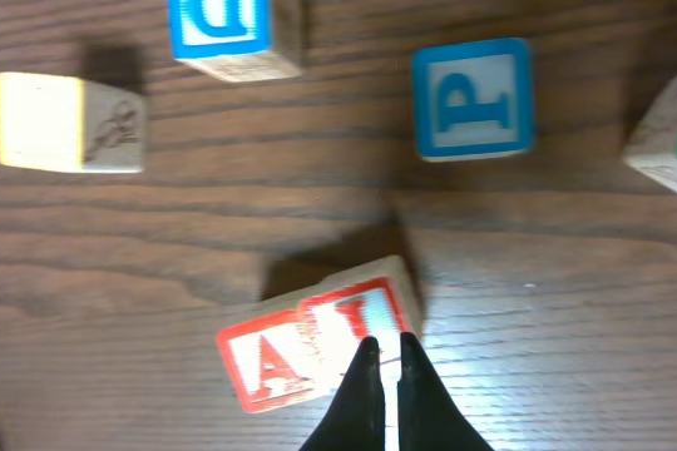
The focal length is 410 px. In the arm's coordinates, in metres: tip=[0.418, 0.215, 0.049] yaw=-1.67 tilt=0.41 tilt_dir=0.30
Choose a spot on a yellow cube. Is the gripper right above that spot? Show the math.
Yellow cube: pixel (68, 122)
Where the gripper would land: (394, 334)
Gap right in the picture: about -0.104 m
Gap up in the picture: about 0.065 m
Picture right, in the arm's axes = (cos(yaw), sin(yaw)) = (cos(-1.67), sin(-1.67)) = (-0.099, -0.995)
Picture up, in the arm's axes = (-sin(yaw), cos(yaw)) = (0.995, -0.099)
Move = gap right * picture right + gap up * picture up = -0.104 * (-0.099, -0.995) + 0.065 * (0.995, -0.099) = (0.075, 0.097) m
New position = tip + move = (0.418, 0.215) + (0.075, 0.097) = (0.493, 0.312) m
Length of the move = sqrt(0.075^2 + 0.097^2) = 0.123 m
Lined up (within 0.02 m)? 0.123 >= 0.02, so no
